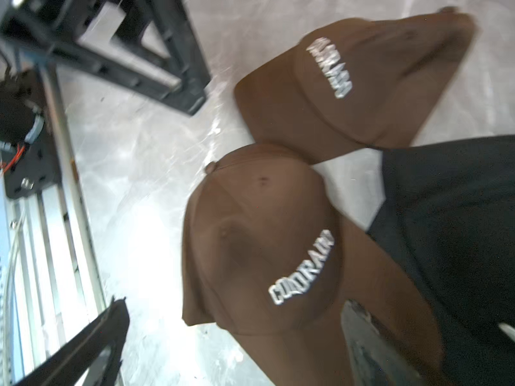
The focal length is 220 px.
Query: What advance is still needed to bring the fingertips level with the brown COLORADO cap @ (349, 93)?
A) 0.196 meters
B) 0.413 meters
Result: A)
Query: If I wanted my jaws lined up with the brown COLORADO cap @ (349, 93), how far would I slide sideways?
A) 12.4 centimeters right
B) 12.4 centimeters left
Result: A)
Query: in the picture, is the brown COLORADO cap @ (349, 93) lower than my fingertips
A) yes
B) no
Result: B)
